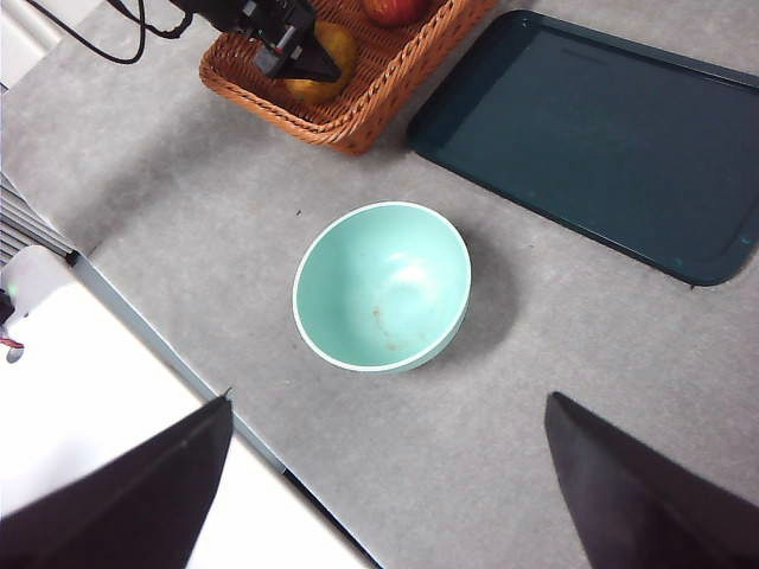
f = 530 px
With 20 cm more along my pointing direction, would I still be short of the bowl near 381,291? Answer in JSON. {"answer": true}
